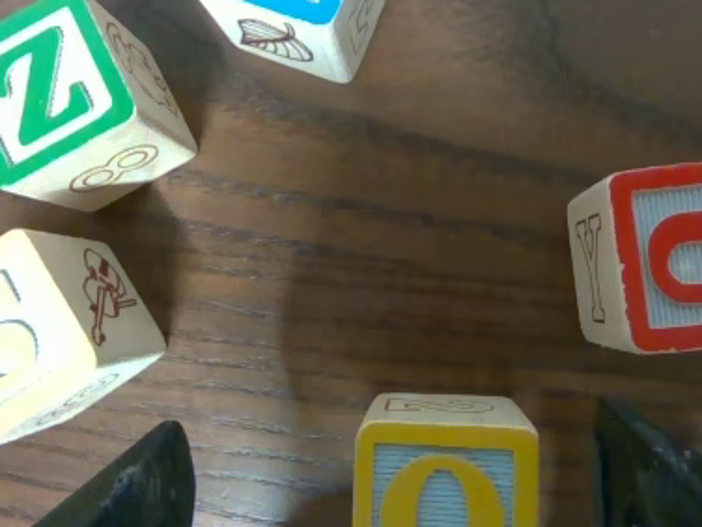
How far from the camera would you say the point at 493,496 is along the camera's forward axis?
0.314 ft

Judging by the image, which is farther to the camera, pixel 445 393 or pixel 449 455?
pixel 445 393

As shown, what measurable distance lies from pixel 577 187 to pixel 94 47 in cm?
9.9

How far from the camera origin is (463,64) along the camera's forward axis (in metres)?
0.13

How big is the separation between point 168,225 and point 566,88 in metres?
0.09

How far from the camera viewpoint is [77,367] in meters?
0.11

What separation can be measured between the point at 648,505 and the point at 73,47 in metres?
0.12

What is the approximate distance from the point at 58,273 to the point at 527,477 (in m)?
0.09

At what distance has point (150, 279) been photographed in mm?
137

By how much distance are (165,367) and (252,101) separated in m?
0.06

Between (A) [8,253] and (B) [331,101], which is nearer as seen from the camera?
(A) [8,253]

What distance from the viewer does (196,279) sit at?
136 millimetres

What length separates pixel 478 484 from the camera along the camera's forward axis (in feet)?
0.32

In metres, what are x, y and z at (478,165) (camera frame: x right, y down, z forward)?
(0.028, -0.021, 0.130)

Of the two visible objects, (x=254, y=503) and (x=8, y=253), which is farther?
(x=254, y=503)

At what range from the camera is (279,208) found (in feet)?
0.44

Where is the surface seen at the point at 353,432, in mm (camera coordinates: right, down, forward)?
(1, 36, 130)

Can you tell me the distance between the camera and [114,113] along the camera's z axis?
0.358 ft

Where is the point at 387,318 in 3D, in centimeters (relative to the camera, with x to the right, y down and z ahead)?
(0.8, 1.2, 13.0)

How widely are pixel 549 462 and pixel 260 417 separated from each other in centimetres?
6.1

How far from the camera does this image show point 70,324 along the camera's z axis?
0.11m
